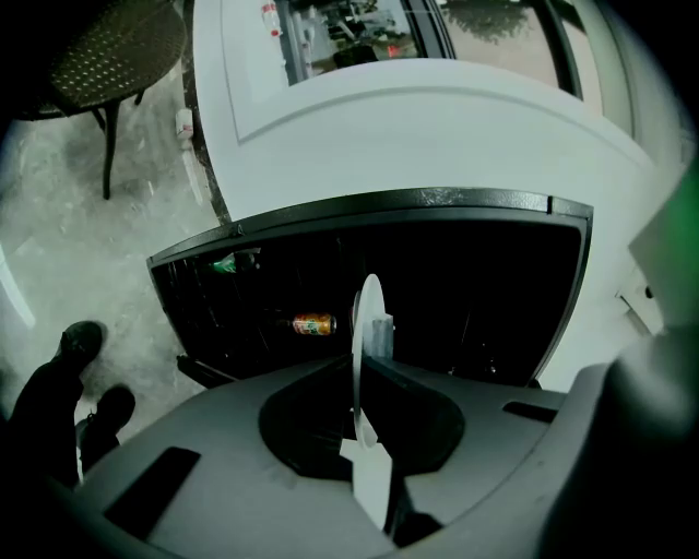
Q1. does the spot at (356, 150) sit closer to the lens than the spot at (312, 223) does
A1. Nope.

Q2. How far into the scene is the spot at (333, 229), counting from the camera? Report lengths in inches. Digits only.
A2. 6.7

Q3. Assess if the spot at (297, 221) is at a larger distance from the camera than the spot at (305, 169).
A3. Nope.

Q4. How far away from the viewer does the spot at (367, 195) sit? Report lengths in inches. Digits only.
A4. 5.8

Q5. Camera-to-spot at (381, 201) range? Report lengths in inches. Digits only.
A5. 5.8

